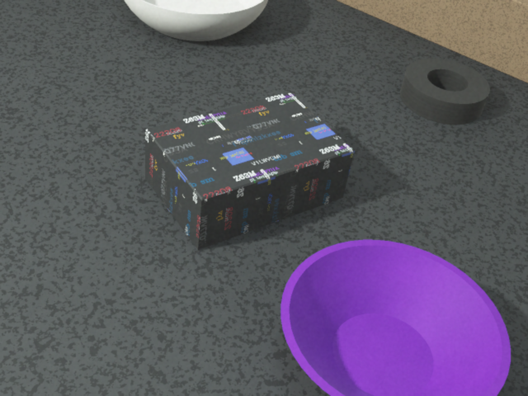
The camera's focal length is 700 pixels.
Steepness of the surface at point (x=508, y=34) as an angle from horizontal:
90°
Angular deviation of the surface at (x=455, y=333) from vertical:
46°
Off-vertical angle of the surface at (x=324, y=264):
39°
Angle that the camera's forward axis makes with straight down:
49°
